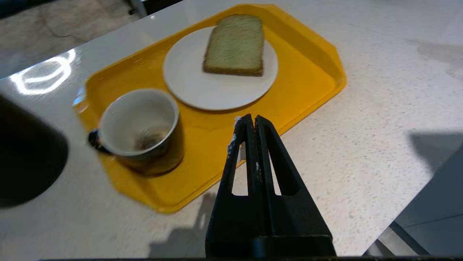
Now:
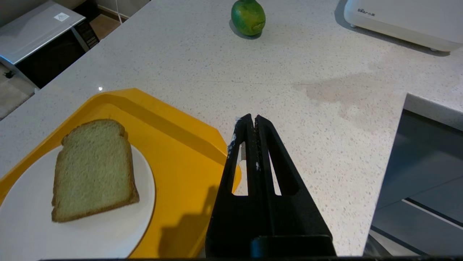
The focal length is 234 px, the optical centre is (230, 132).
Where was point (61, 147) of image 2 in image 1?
[215, 26]
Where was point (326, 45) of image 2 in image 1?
[451, 18]
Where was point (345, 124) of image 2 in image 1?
[450, 80]
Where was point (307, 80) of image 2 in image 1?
[421, 40]
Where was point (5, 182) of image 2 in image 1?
[173, 37]
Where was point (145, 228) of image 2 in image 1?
[264, 93]
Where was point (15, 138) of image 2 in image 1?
[178, 18]
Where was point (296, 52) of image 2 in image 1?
[417, 17]
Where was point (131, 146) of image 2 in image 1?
[265, 40]
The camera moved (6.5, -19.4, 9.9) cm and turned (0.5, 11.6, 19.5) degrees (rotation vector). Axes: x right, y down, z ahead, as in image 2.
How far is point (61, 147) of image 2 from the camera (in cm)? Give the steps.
Match in image 1: (215, 26)
Lens distortion: small
With the camera's turn undone = (215, 26) rotated by (-0.5, -11.6, -19.5) degrees = (131, 43)
Shift in y = 43 - 147 = -104 px
Pixels from centre = 43 - 132 = -89 px
Depth = (focal length × move down - pixels from centre × move ahead) / shift = (234 × (-19.4) - (-89) × 9.9) / (-104) = (-4539.6 - (-881.1)) / (-104) = -3658.5 / (-104) = 35.2 cm
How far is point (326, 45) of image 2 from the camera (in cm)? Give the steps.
Match in image 1: (451, 18)
Lens distortion: small
With the camera's turn undone = (451, 18) rotated by (-0.5, -11.6, -19.5) degrees = (334, -16)
Shift in y = -16 - 45 = -61 px
Pixels from centre = -16 - 132 = -148 px
Depth = (focal length × move down - pixels from centre × move ahead) / shift = (234 × (-19.4) - (-148) × 9.9) / (-61) = (-4539.6 - (-1465.2)) / (-61) = -3074.4 / (-61) = 50.4 cm
